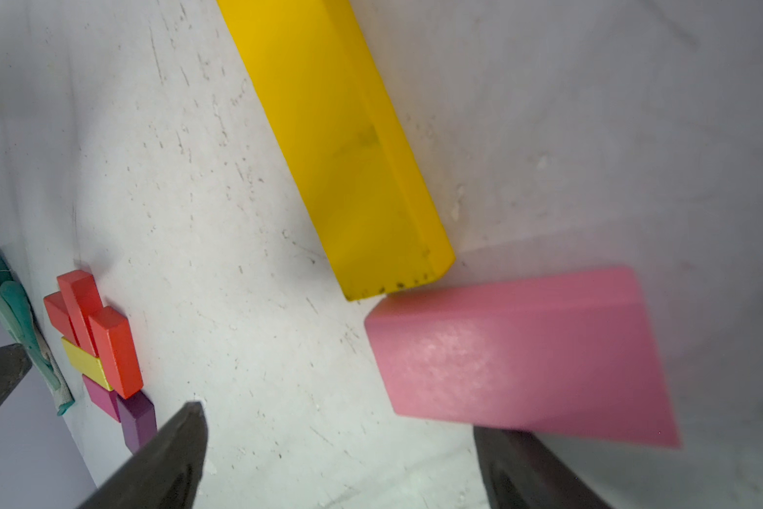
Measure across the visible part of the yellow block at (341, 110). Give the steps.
Actual size ≈ 3.2 cm
Edge pixels: (276, 138), (385, 92)
Size in pixels = √((385 − 276)² + (138 − 92)²) = 118 px
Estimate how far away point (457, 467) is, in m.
0.108
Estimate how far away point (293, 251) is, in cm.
12.3
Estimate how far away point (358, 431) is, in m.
0.130
